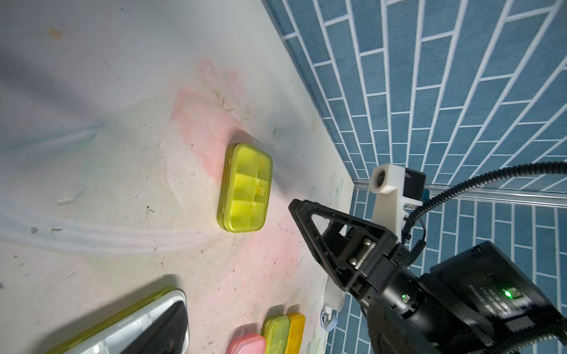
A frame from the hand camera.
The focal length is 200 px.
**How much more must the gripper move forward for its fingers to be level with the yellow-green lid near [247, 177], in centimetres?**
15.6 cm more.

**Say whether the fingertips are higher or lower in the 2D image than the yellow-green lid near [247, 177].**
The fingertips are lower in the 2D image.

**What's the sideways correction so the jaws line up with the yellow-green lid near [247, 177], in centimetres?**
It comes to 3.6 cm to the left.

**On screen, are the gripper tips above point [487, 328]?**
Yes.

